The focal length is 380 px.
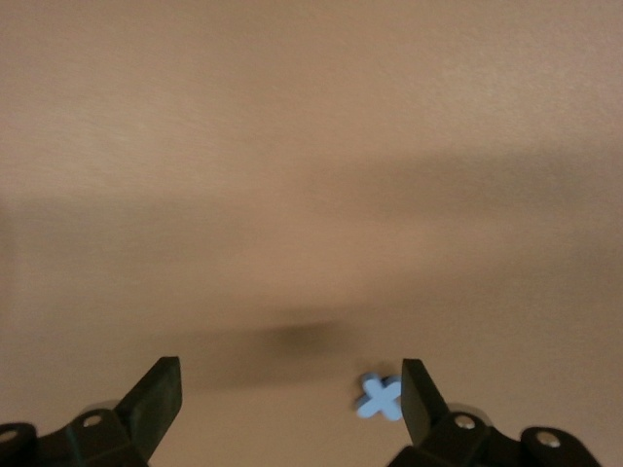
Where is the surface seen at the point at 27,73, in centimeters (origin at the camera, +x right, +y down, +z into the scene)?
(-13.9, -8.0, 18.1)

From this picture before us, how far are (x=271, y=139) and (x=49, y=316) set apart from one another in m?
0.157

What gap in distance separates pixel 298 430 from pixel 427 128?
0.594 ft

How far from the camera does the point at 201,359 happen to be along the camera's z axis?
21.0 centimetres

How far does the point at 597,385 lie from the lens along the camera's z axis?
0.689 ft

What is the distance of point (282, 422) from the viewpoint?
0.218m

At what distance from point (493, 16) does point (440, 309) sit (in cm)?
14.5

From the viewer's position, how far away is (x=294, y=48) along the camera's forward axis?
0.177m

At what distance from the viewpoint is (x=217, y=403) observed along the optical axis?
8.50 inches

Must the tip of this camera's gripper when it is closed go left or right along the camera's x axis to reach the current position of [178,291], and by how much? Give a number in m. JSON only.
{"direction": "left", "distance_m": 0.063}

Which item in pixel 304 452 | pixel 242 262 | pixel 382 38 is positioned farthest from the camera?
pixel 304 452

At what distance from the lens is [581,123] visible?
182mm

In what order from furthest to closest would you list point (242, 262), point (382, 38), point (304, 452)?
point (304, 452) > point (242, 262) > point (382, 38)

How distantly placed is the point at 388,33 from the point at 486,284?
0.135 meters

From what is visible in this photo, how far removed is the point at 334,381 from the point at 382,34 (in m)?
0.181

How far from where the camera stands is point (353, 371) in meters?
0.211

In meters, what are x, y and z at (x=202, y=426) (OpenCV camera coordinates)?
(-0.065, 0.111, 0.219)

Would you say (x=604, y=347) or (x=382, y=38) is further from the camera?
(x=604, y=347)

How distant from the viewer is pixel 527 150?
18.5cm

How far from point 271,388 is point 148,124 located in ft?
0.510

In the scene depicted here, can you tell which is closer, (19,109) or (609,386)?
(19,109)

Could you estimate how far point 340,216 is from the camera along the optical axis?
0.193 m

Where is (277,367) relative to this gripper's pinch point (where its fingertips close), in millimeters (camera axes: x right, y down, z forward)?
(-10, 10, 46)

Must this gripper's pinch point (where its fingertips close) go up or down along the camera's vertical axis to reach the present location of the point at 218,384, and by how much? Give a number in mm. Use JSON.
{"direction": "down", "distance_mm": 21}

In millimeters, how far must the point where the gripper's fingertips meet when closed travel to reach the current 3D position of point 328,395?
59

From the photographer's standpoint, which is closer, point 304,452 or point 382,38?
point 382,38

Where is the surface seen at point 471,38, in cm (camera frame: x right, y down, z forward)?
(7.4, -9.4, 17.5)
